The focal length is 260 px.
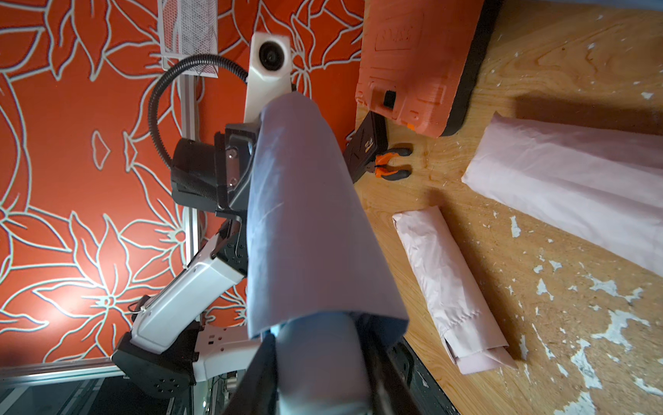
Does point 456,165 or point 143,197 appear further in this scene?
point 143,197

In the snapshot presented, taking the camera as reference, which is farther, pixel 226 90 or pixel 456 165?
pixel 226 90

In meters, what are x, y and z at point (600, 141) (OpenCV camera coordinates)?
(0.175, -0.040, 0.174)

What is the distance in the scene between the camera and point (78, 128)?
0.57 metres

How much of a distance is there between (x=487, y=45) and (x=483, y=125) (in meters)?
0.08

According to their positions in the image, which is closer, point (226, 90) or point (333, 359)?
point (333, 359)

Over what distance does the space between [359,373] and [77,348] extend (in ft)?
3.16

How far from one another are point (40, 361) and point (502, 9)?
3.828 feet

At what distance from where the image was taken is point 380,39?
16.63 inches

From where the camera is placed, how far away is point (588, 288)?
0.21 m

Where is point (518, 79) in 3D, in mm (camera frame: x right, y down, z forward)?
(185, -118, 260)

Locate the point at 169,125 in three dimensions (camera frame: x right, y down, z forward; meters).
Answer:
(-0.399, -0.187, 0.614)

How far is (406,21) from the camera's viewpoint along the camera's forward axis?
1.146 feet

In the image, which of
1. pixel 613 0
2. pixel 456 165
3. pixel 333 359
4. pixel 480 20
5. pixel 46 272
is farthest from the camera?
pixel 46 272

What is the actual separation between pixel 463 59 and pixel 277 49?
0.20m

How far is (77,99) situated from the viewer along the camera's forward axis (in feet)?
1.82

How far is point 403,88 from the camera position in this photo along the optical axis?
1.161 ft

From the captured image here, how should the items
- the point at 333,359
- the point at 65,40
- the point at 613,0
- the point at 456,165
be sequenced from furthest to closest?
the point at 65,40
the point at 456,165
the point at 613,0
the point at 333,359

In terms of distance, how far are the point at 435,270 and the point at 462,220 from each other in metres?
0.07

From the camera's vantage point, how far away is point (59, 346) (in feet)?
2.17

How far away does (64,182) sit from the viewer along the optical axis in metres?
0.58

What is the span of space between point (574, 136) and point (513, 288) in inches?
5.73

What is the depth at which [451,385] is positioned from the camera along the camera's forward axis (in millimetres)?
347
